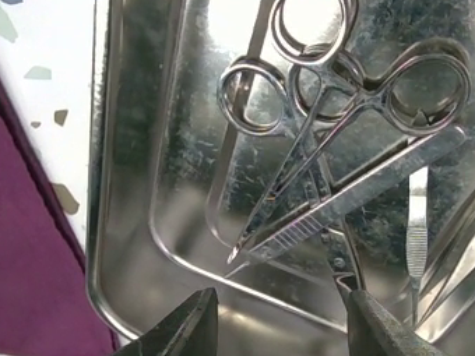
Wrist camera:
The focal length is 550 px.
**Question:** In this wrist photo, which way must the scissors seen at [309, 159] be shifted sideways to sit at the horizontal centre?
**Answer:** left

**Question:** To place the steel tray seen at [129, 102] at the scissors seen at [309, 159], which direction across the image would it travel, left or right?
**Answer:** right

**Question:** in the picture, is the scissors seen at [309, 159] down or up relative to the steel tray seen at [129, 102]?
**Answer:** down

